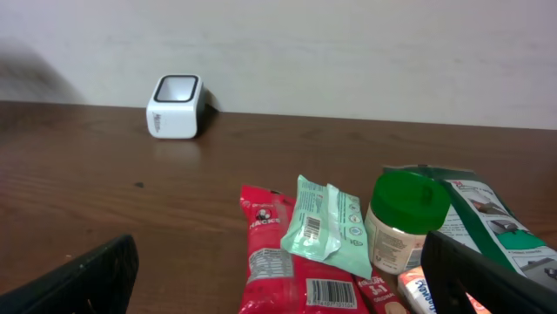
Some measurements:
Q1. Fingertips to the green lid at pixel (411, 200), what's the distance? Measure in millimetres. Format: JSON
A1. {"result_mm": 194}

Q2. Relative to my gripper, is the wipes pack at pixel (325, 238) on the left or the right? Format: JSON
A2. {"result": "right"}

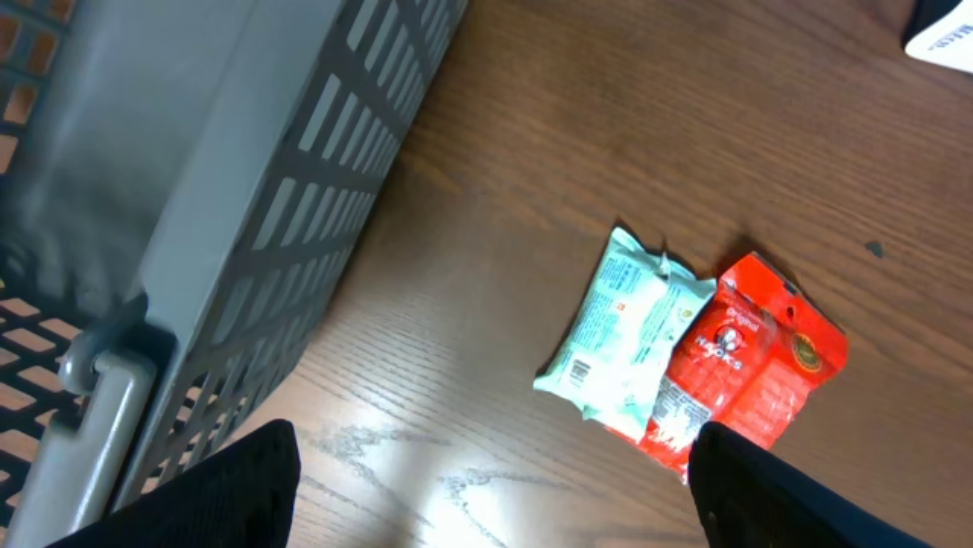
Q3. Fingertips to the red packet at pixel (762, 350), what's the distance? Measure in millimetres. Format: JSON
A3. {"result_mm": 304}

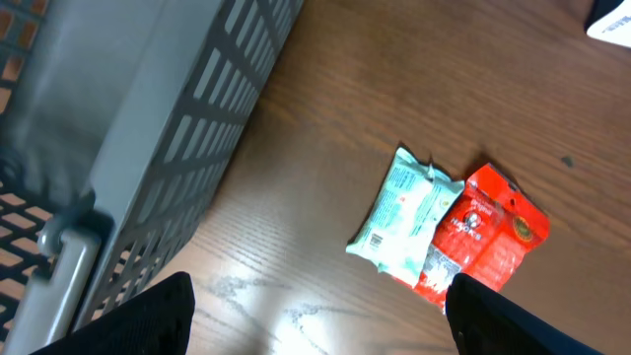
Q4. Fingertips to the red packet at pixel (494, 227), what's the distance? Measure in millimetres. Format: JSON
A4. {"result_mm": 304}

